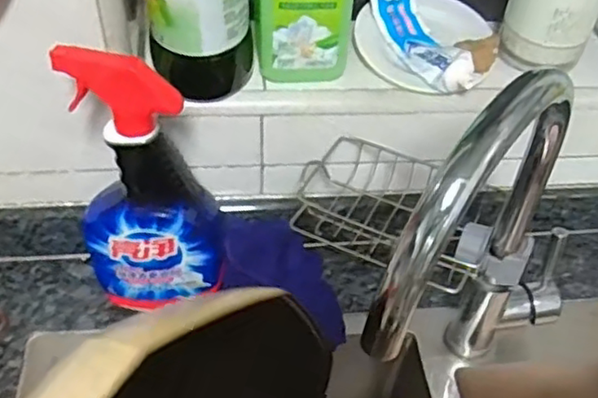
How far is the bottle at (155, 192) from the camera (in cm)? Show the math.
Opposite edges: (101, 50), (150, 309)
True size ≈ 23.7 cm
Size in the image = √((150 - 101)² + (309 - 50)²) = 264 px
Focal length ≈ 640 px
Depth = focal length × true size / size in the image = 640 × 23.7 / 264 = 57.5 cm
